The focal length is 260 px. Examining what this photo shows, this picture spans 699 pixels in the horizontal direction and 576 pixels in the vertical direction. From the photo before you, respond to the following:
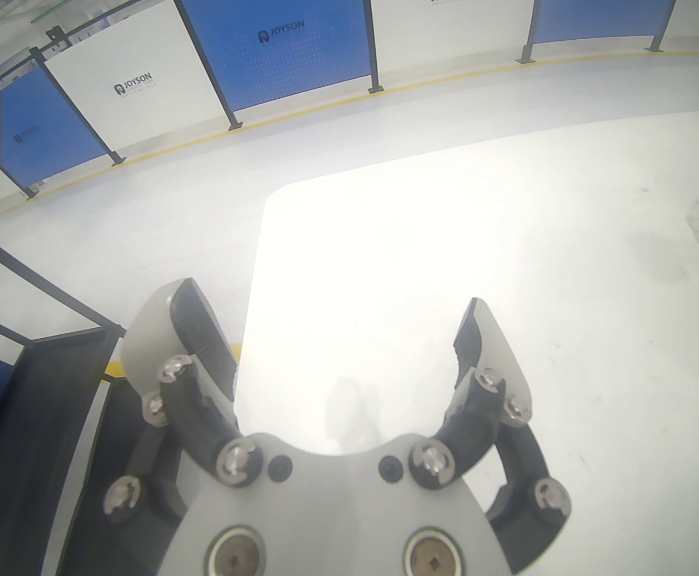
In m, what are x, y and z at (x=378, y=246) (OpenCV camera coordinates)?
(0.050, -0.053, 0.335)

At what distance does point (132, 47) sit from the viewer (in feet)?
6.755

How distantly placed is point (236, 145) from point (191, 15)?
105.1 centimetres

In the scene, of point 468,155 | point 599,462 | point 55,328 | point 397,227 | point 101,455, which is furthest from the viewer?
point 55,328

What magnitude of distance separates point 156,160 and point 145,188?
55.7cm

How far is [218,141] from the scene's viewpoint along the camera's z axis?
8.345 ft

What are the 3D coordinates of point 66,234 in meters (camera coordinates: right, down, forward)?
(-2.400, -0.467, 2.137)

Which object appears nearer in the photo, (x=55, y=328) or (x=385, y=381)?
(x=385, y=381)

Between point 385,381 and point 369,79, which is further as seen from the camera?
point 369,79

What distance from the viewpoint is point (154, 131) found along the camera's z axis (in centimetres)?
263.0

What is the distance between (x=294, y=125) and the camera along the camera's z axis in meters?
2.377

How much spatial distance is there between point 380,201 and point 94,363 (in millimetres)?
869

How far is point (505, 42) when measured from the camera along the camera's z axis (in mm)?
2196

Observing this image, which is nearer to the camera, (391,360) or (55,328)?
(391,360)

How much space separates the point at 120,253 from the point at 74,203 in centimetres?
155.7

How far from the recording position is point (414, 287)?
0.287 metres

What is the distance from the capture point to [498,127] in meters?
1.688

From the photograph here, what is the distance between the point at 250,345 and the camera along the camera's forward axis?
28.6 centimetres

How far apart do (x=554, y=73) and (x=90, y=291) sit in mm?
3931

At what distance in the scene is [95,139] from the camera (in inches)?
103.28

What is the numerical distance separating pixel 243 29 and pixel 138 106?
130.6cm

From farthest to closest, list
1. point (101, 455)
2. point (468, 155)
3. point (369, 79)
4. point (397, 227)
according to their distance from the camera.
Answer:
point (369, 79) > point (101, 455) > point (468, 155) > point (397, 227)

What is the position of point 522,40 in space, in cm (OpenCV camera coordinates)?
(168.0, -228.1, 216.8)
